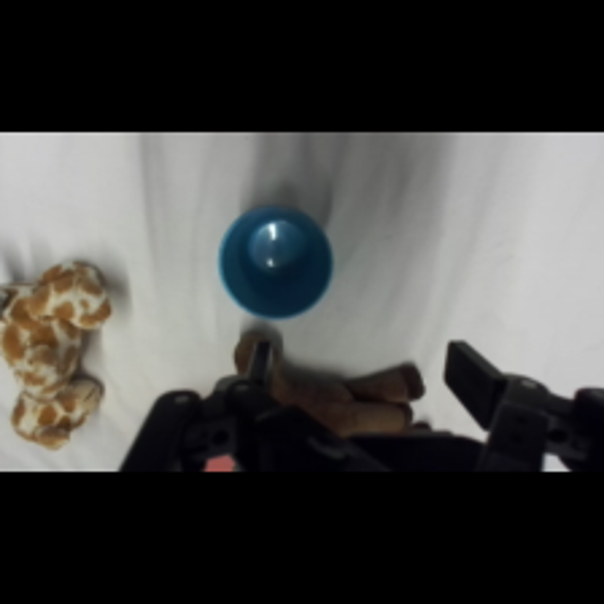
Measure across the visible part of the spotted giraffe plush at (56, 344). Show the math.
Actual size ≈ 16.3 cm
Opposite edges: (56, 265), (56, 448)
Size in pixels = 448 - 265 = 183 px
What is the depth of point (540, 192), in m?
0.293
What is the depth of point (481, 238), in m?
0.304
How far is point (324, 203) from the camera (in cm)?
29.1
